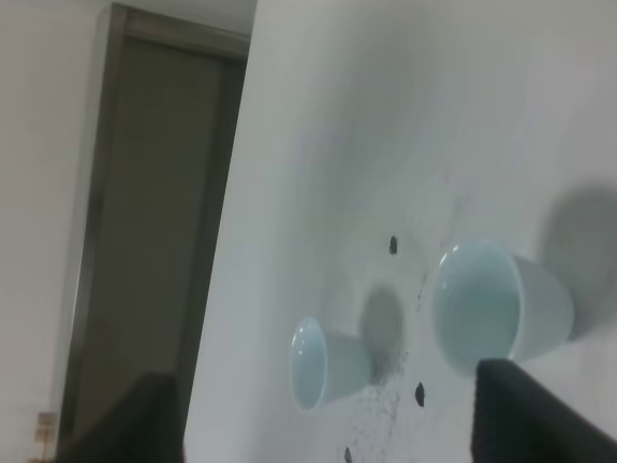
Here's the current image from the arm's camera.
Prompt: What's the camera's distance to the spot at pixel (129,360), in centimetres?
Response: around 110.2 cm

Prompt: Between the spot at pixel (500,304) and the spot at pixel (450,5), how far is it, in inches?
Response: around 7.3 in

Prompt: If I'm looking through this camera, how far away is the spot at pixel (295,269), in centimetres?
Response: around 54.0 cm

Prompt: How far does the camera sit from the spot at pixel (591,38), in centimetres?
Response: around 27.1 cm

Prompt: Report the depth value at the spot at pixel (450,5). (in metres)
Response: around 0.372 m

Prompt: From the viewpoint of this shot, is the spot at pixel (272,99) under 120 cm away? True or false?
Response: true

